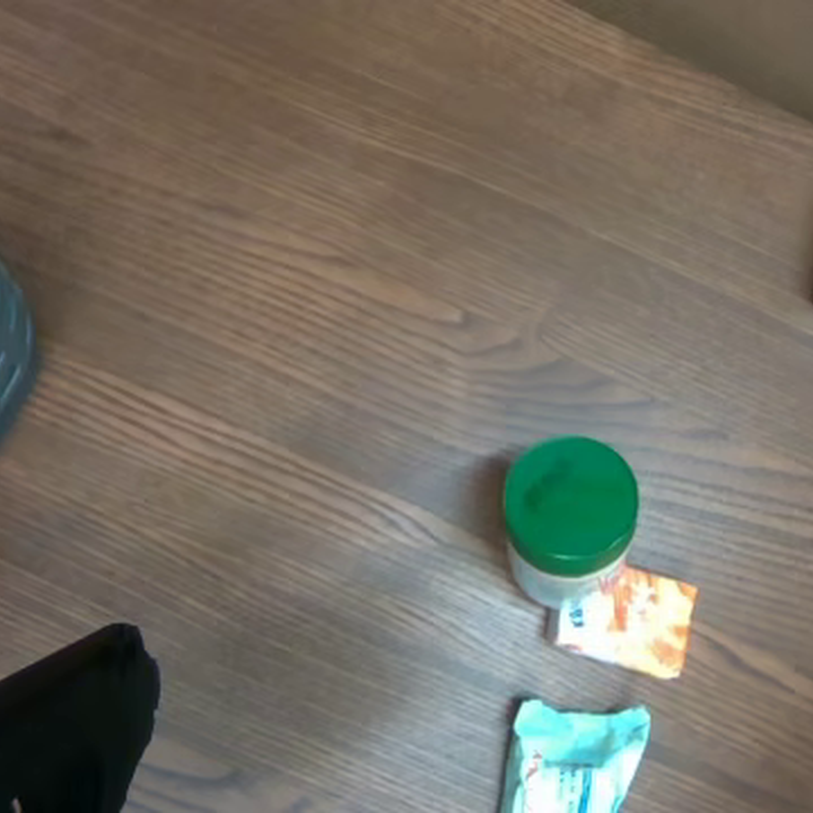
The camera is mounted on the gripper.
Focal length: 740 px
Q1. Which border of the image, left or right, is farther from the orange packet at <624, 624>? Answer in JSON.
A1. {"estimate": "left"}

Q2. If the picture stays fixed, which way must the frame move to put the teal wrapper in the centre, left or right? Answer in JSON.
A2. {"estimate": "right"}

